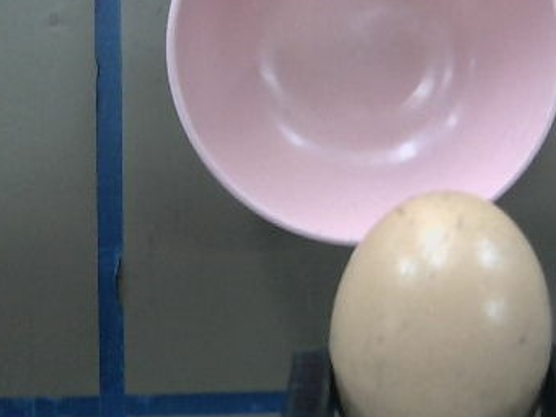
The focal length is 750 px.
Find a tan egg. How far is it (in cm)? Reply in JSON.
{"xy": [441, 324], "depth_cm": 13.4}
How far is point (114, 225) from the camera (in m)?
0.302
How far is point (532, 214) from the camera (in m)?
0.321
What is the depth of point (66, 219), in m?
0.300
